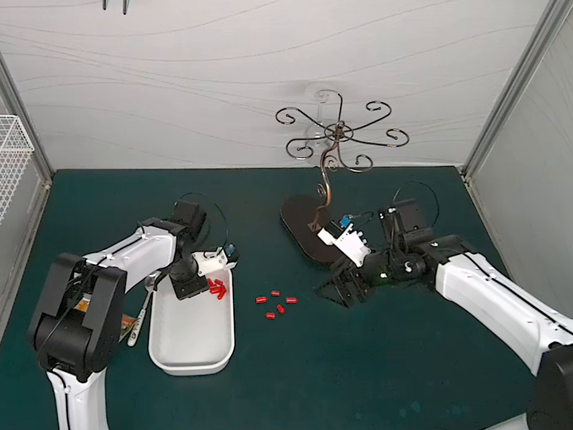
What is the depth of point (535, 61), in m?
0.986
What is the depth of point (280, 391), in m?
0.870
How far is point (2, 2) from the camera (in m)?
0.900
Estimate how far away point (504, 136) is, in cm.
113.0
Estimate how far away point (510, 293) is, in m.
0.536
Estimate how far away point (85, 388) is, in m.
0.552
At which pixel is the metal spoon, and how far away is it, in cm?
(131, 340), 91.6 cm
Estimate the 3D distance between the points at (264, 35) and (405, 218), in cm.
50.9
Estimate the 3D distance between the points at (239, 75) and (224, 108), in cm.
10.4
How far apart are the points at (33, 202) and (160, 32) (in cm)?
59.0
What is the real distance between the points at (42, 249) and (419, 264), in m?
0.861
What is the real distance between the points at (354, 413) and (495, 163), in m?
0.782
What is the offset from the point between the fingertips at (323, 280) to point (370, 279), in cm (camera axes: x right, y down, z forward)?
6.2, -1.8, -9.6
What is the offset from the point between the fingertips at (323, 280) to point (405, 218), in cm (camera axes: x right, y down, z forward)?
9.9, -12.1, -15.8
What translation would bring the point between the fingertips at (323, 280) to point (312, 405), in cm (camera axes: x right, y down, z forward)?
-2.1, 23.9, 0.0
